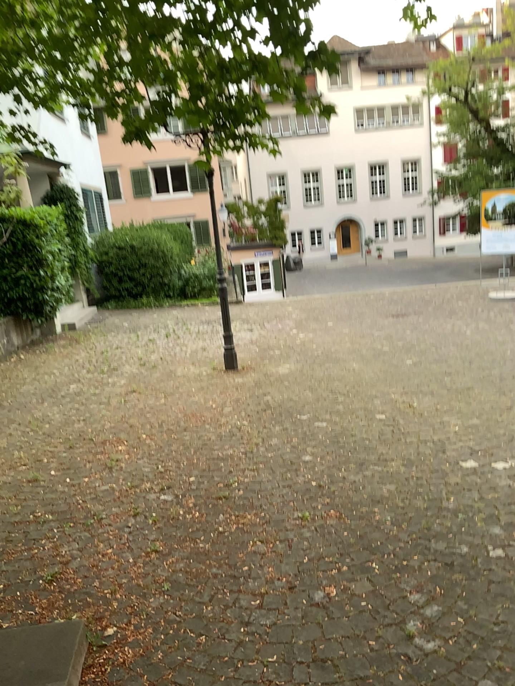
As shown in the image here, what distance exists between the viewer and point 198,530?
10.4 ft

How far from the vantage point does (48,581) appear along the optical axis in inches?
110

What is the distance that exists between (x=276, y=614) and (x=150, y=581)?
0.67m

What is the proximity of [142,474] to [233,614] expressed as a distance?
1802 mm

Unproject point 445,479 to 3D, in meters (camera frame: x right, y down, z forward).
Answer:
(1.15, 0.86, 3.52)

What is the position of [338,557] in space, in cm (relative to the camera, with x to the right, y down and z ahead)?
(38, 105, 277)

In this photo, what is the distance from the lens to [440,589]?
2.45 meters

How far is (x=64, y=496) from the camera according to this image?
3.80 metres

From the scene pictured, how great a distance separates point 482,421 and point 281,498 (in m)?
1.98

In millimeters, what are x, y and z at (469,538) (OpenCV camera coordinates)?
(1041, 977, 2822)

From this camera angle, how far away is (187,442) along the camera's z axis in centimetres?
466

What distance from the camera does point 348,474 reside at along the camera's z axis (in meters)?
3.75

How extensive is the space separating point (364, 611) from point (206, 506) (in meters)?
1.35

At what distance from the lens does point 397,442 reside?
14.0 ft

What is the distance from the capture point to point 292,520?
3.20 m

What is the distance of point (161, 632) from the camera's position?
234 centimetres
